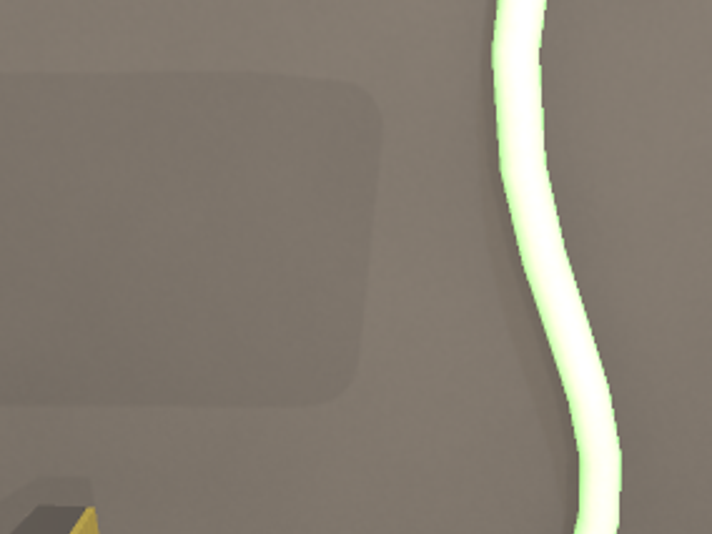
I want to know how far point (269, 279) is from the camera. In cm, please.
11.1 centimetres.
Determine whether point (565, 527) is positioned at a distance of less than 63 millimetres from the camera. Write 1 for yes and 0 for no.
0
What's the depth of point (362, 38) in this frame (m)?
Approximately 0.102 metres.
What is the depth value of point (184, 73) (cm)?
It's about 10.5 centimetres away.
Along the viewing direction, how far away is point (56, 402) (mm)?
119 millimetres from the camera.
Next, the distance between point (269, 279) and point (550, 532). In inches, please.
Roughly 1.7 inches.
